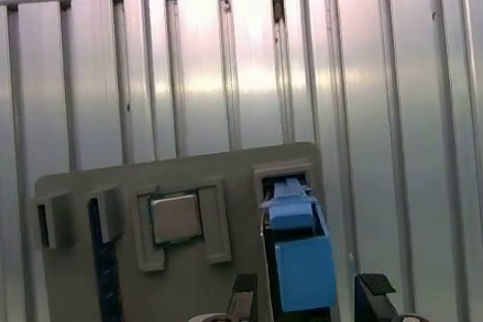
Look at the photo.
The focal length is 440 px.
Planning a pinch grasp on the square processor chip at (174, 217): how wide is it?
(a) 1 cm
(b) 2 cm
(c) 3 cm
c
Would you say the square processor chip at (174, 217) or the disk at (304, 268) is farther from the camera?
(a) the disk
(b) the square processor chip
b
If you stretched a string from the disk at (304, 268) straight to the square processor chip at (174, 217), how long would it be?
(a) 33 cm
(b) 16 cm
b
